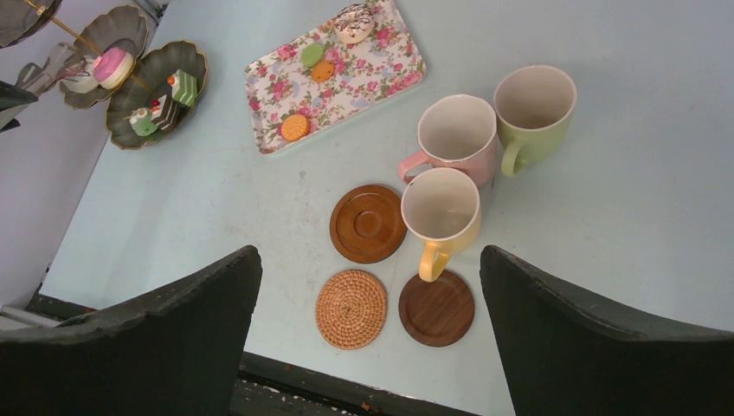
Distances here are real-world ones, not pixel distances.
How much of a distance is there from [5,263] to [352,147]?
2.340 feet

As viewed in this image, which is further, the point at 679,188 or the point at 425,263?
the point at 679,188

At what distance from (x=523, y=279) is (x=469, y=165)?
0.295 m

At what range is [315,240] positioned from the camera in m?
0.533

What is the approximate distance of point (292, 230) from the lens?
0.551 meters

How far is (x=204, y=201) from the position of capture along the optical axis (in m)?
0.629

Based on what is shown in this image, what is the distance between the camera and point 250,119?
659mm

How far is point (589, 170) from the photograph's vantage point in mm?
442

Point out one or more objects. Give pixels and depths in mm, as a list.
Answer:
- white donut (353, 22): 608 mm
- yellow mug (441, 208): 444 mm

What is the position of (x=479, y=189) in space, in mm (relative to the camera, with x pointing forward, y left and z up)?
(477, -140, 25)

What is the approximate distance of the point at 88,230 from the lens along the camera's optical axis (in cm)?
70.5

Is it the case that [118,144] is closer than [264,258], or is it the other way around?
[264,258]

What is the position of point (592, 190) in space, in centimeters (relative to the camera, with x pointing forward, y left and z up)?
(43.4, -26.0, 2.2)

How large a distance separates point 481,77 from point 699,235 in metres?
0.321

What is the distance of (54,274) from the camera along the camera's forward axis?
2.284ft

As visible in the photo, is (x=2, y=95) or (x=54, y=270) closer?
(x=2, y=95)

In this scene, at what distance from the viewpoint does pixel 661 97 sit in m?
0.443

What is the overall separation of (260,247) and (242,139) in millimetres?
206
